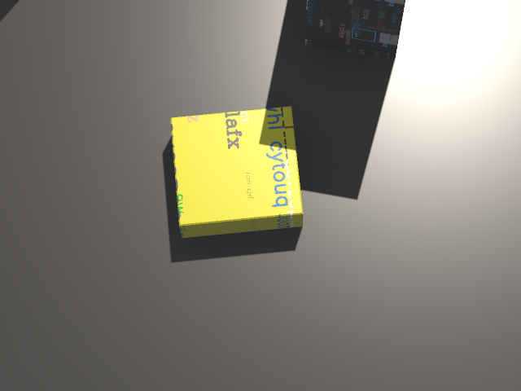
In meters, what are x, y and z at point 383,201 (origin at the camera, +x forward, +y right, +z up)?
(0.968, 0.077, -0.004)

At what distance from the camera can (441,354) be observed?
93.7cm

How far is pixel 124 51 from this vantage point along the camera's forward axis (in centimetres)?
100.2

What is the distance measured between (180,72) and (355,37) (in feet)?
0.383

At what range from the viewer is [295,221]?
37.42 inches

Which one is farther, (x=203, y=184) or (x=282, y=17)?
(x=282, y=17)

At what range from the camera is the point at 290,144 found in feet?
3.121

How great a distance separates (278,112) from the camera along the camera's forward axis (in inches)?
37.71

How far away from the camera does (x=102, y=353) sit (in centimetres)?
94.1

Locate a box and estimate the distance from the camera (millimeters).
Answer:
[236,172], 946 millimeters

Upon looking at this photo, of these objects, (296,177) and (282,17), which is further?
(282,17)

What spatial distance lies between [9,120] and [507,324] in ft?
1.122

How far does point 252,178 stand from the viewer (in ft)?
3.100

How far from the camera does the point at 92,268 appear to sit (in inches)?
37.69

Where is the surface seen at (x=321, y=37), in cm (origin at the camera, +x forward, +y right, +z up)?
(98.4, 3.9, 10.2)

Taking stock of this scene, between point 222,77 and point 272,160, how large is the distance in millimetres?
79
